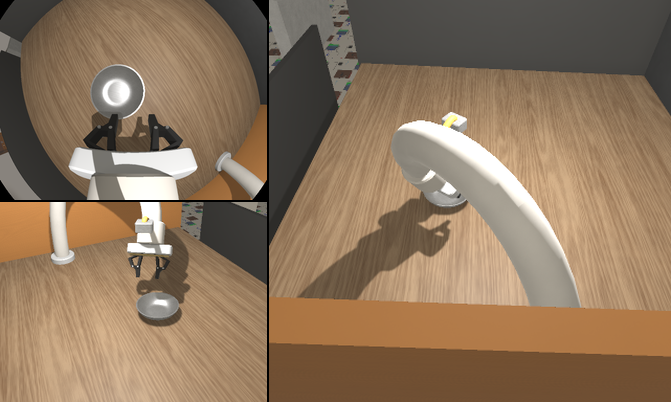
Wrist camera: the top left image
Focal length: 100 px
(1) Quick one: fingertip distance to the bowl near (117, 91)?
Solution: ~9.8 centimeters
